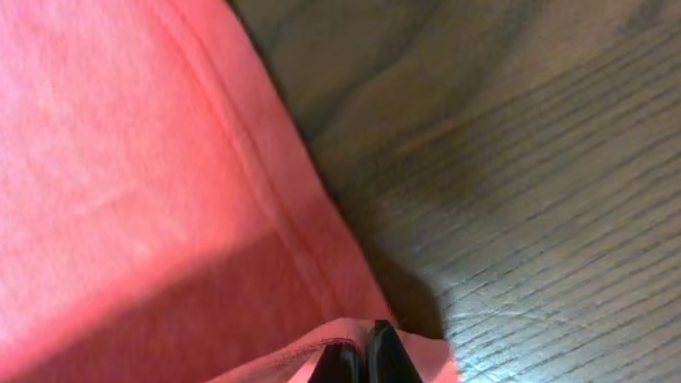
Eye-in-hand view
If I'm looking through this camera, how far away is pixel column 420, row 96? Answer in a sentence.
That's 12.0 centimeters.

depth of pixel column 334, row 201
Tell me briefly.
12.6 centimeters.

Calculate the distance from pixel column 59, row 98 to pixel column 429, row 195. Answer in a sentence.
That's roughly 10.9 centimeters.

So how far away from us is pixel column 59, row 98 in this picture? Tell me briefly.
13.1 centimeters from the camera.

So how far away from us is pixel column 532, row 151 in this picture? Tell me briefly.
Around 11.8 centimeters.

Let me know the depth of pixel column 485, row 206. Tell me briefly.
Depth: 12.1 centimeters.

what is distance of pixel column 650, row 120 to the camera
Tell me briefly.
Roughly 11.2 centimeters from the viewpoint.

